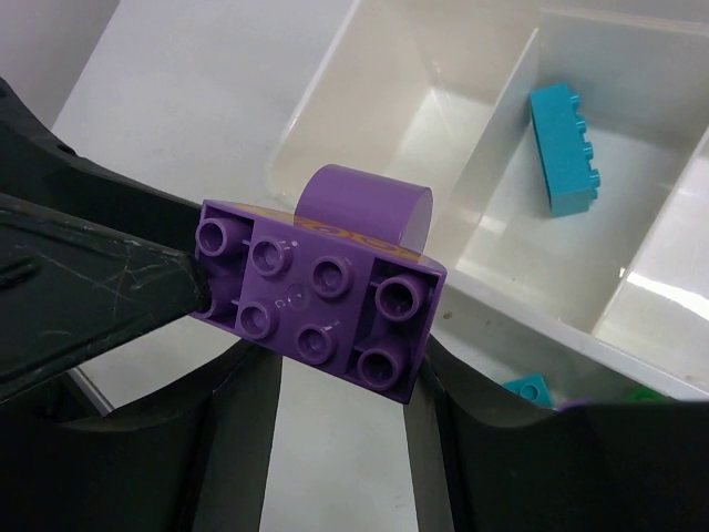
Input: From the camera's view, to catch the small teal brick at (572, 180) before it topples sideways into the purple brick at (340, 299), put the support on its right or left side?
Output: Left
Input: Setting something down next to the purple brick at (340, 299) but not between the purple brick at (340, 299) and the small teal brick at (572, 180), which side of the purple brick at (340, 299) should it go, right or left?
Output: Left
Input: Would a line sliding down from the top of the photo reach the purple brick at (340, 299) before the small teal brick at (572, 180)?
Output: No
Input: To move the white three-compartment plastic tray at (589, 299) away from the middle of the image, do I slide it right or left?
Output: Right
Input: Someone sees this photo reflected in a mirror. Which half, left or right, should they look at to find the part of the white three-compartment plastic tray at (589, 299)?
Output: Left
